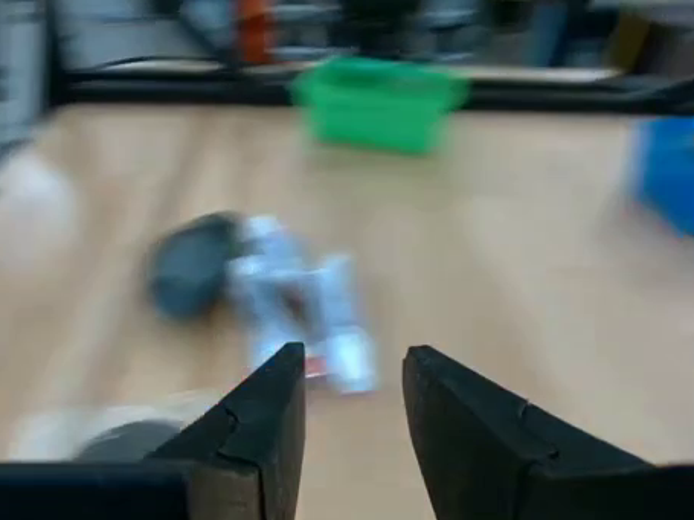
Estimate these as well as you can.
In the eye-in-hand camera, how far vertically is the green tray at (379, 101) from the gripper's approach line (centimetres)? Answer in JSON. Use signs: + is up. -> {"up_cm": 4.8}
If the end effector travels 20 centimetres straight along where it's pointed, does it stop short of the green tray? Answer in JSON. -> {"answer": true}
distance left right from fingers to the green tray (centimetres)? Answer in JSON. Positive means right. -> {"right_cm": 5.9}
